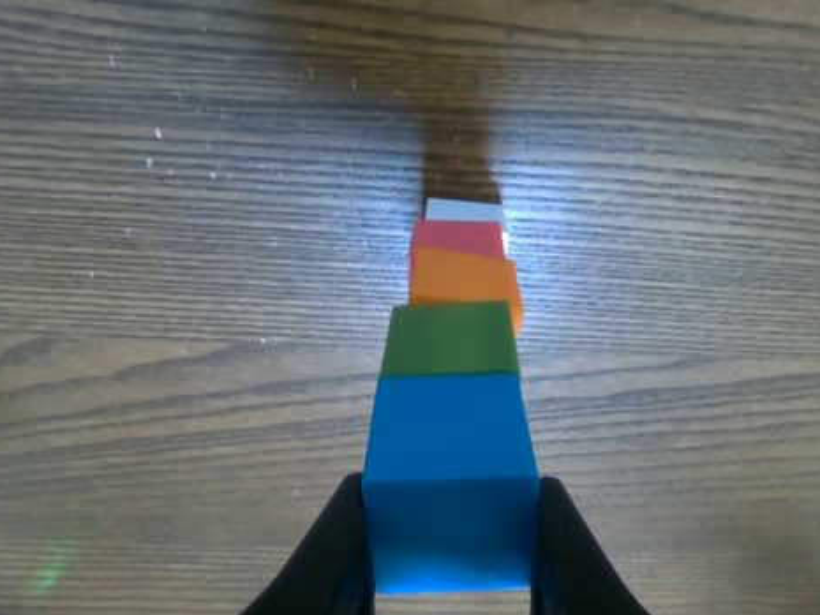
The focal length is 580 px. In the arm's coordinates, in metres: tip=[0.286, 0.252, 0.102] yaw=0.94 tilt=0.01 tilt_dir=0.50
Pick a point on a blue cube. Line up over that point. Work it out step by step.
Blue cube: pixel (452, 460)
Where the gripper would land: (459, 500)
Error right in the picture ≈ -0.002 m
Error up in the picture ≈ 0.016 m
Picture right, in the arm's axes = (cos(yaw), sin(yaw)) = (cos(0.94), sin(0.94)) = (0.590, 0.808)
Picture up, in the arm's axes = (-sin(yaw), cos(yaw)) = (-0.808, 0.590)
Move = error right × picture right + error up × picture up = -0.002 × (0.590, 0.808) + 0.016 × (-0.808, 0.590) = (-0.014, 0.008) m
Target = tip + move = (0.286, 0.252) + (-0.014, 0.008) = (0.272, 0.260) m
Length of the move = √((-0.014)² + 0.008²) = 0.016 m
Lined up before moving (within 0.02 m)? 0.016 < 0.02, so yes
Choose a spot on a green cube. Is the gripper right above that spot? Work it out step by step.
Green cube: pixel (452, 339)
Where the gripper would land: (459, 500)
Error right in the picture ≈ -0.002 m
Error up in the picture ≈ 0.018 m
Picture right, in the arm's axes = (cos(yaw), sin(yaw)) = (cos(0.94), sin(0.94)) = (0.590, 0.808)
Picture up, in the arm's axes = (-sin(yaw), cos(yaw)) = (-0.808, 0.590)
Move = error right × picture right + error up × picture up = -0.002 × (0.590, 0.808) + 0.018 × (-0.808, 0.590) = (-0.016, 0.009) m
Target = tip + move = (0.286, 0.252) + (-0.016, 0.009) = (0.270, 0.261) m
Length of the move = √((-0.016)² + 0.009²) = 0.018 m
Lined up (within 0.02 m)? 0.018 < 0.02, so yes
